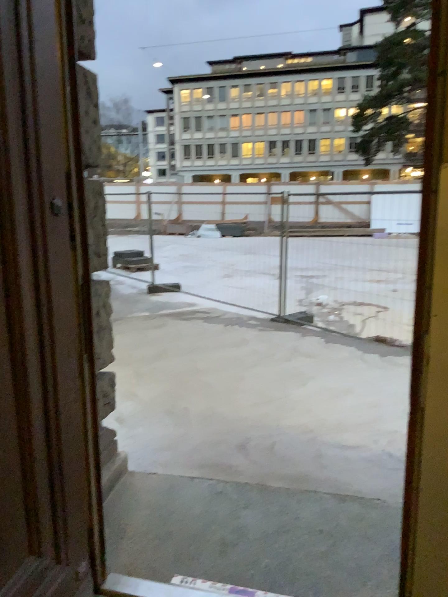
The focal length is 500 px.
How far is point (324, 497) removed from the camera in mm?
2506

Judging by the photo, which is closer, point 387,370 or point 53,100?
point 53,100

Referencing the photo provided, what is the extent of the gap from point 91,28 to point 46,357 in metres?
1.45

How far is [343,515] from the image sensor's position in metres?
2.34

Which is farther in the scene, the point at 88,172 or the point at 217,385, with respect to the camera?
the point at 217,385

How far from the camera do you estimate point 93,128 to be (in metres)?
2.29

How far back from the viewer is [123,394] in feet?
13.4

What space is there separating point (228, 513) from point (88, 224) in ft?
4.94

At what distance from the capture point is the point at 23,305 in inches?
52.7

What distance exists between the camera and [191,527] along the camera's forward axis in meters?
2.26

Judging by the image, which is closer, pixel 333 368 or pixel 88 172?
pixel 88 172

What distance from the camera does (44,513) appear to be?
1.47 metres

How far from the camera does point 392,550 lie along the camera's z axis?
2.09 metres

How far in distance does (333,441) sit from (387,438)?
349 mm

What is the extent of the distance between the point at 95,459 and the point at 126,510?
2.31ft

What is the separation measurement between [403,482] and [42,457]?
1.13 meters

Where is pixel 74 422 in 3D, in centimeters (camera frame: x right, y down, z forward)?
(-50, 44, 166)

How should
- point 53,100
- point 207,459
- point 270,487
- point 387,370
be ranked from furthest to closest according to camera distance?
point 387,370 → point 207,459 → point 270,487 → point 53,100

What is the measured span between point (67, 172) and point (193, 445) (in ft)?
6.74

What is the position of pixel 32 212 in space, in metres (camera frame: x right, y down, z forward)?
(-0.53, -0.22, 1.37)

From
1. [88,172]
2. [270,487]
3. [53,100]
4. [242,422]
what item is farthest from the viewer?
[242,422]

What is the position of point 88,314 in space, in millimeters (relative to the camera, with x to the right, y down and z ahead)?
(-477, 81, 1760)

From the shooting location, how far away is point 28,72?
1.30 m
